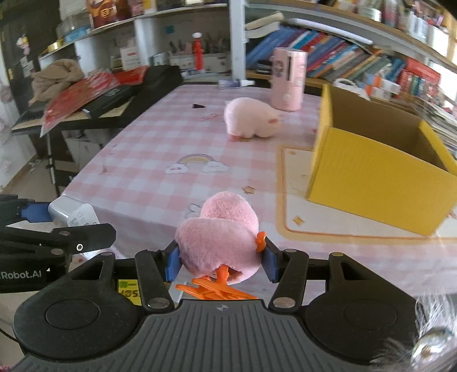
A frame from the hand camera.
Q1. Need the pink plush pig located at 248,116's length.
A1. At its longest, the pink plush pig located at 248,116 measures roughly 10.1 cm.

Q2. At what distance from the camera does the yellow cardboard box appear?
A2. From where the picture was taken, the yellow cardboard box is about 19.8 cm away.

